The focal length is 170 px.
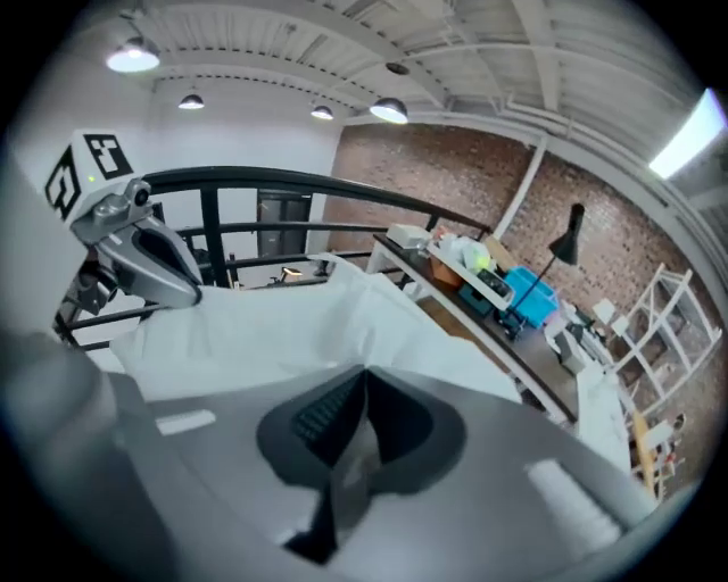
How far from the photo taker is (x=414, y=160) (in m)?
2.94

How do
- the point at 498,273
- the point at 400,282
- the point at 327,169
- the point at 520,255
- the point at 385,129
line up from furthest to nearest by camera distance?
the point at 327,169, the point at 385,129, the point at 520,255, the point at 400,282, the point at 498,273

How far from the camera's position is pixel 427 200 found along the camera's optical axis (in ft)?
9.57

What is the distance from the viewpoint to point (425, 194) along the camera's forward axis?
114.72 inches

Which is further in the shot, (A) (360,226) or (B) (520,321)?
(A) (360,226)

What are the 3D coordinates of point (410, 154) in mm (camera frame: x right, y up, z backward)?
(917, 2690, -2997)

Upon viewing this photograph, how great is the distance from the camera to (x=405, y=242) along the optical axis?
834 millimetres

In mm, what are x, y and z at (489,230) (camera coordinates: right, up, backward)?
(1831, 793, -2154)

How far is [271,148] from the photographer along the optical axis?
393.6 centimetres

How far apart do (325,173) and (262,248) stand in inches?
143.61

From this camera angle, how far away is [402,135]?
3035mm

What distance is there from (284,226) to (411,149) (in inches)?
142.39

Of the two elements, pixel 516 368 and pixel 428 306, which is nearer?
pixel 516 368

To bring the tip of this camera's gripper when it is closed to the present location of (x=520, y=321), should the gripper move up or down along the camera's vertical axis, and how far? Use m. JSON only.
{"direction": "down", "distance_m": 0.113}

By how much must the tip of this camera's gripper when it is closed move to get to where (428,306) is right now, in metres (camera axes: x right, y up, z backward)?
(0.698, -0.197, -1.718)

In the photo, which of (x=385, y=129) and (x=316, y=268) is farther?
(x=316, y=268)

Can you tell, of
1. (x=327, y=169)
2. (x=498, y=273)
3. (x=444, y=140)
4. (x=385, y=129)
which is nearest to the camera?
(x=498, y=273)

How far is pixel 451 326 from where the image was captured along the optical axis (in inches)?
64.59

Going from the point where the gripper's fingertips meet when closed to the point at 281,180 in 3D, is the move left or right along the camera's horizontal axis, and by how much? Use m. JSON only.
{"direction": "left", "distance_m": 0.308}

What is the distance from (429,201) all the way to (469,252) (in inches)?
110.44

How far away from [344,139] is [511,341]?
6682mm

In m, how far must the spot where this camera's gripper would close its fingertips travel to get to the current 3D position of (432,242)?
0.68

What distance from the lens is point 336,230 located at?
33.56 inches

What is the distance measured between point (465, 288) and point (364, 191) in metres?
0.63

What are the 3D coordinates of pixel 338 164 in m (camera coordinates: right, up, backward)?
(-0.928, 4.065, -5.103)

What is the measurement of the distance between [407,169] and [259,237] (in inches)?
210.83

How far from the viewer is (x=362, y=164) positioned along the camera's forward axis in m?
4.19
